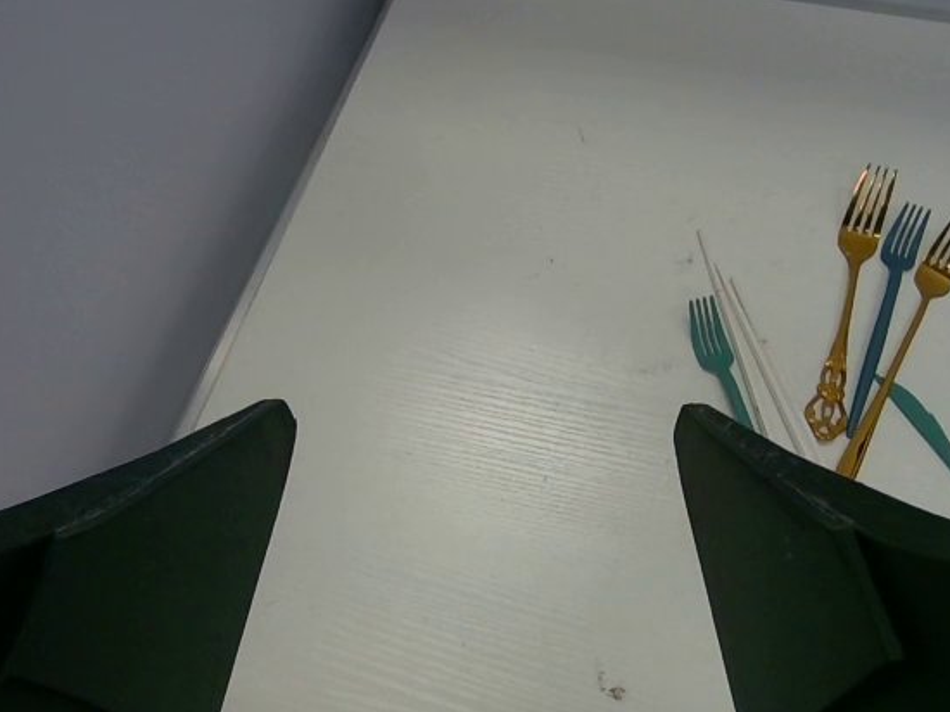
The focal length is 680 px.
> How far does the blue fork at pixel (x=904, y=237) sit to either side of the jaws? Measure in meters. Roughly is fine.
Measured left/right from the fingertips, the blue fork at pixel (x=904, y=237) sits 0.28 meters to the right.
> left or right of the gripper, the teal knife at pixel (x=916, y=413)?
With the gripper as reference, the teal knife at pixel (x=916, y=413) sits to the right.
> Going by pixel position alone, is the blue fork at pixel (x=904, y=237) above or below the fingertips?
The blue fork at pixel (x=904, y=237) appears above the fingertips in the photo.
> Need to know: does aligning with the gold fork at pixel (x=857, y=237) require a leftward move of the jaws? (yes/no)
No
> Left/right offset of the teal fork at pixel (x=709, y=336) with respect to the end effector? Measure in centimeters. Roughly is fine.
The sideways correction needed to align the end effector with the teal fork at pixel (x=709, y=336) is 14 centimeters to the right.
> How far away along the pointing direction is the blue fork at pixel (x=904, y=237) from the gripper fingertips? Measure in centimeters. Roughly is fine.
Counting only the direction the gripper points, the blue fork at pixel (x=904, y=237) is ahead of the jaw tips by 27 centimeters.
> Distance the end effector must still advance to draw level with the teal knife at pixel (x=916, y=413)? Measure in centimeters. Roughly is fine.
Projected onto the approach axis, the distance from the fingertips to the teal knife at pixel (x=916, y=413) comes to 14 centimeters.
